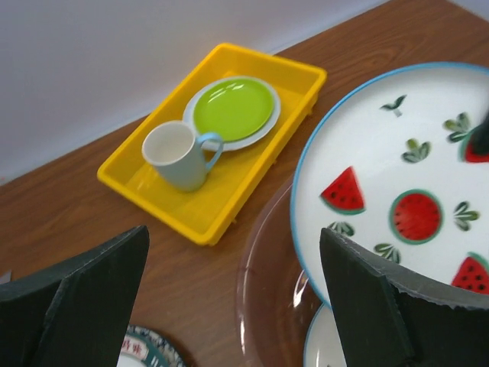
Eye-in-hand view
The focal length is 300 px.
1. In m, how far is the mug from the fingertips along x, y and z, given camera axes x forward, y left, z up? Positive values mean it lies in that axis's positive direction from the fingertips.
[0.327, 0.115, 0.084]
